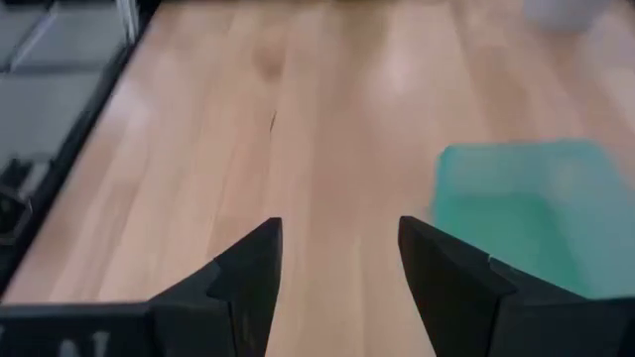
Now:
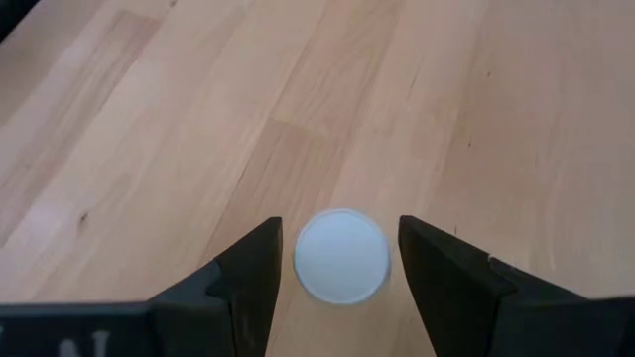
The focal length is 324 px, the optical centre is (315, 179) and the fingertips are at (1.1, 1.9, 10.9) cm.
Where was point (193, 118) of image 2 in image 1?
[174, 231]
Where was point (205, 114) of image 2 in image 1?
[180, 226]
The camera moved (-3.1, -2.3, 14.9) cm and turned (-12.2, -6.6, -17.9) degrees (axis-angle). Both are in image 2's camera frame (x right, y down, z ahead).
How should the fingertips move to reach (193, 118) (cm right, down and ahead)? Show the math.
Same point in image 1: (174, 231)
Lens distortion: small
Corrected for the turn = (174, 231) rotated by (12.2, 6.6, 17.9) degrees = (218, 124)
Parallax in x = 218 - 193 = 25 px
Pixels from centre = 218 - 315 = -97 px
Depth = (focal length × move right - pixels from centre × move ahead) / parallax = (324 × (-3.1) - (-97) × 14.9) / 25 = (-1004.4 - (-1445.3)) / 25 = 440.9 / 25 = 17.6 cm
Right of the camera = (x - centre x) × depth / focal length = (193 - 315) × 17.6 / 324 = -6.6 cm
Down from the camera = (y - centre y) × depth / focal length = (118 - 179) × 17.6 / 324 = -3.3 cm
Offset = (right, down, depth) - fingertips = (-6.6, -3.3, 17.6) - (1.1, 1.9, 10.9) = (-7.7, -5.2, 6.7) cm
If I closed now, would that point be between the fingertips? no
